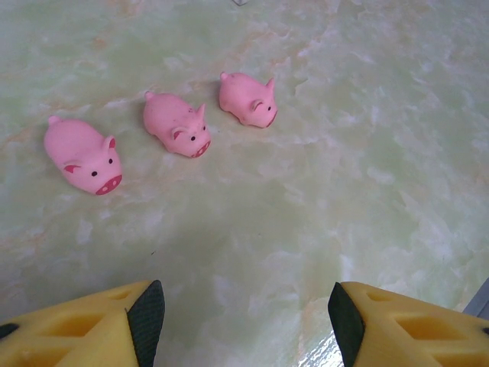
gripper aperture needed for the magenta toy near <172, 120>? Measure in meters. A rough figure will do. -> 0.04 meters.
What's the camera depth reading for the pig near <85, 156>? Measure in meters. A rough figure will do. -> 0.16 meters.
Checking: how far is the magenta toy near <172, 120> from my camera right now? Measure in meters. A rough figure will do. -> 0.19 meters.
